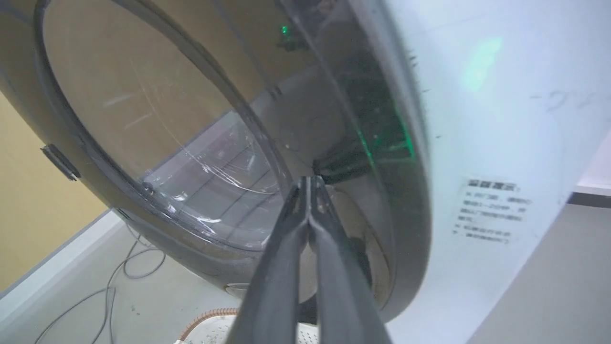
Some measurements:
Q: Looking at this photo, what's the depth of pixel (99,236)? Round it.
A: 92 centimeters
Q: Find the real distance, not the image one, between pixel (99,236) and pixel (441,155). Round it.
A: 124 centimeters
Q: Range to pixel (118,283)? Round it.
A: 74 centimeters
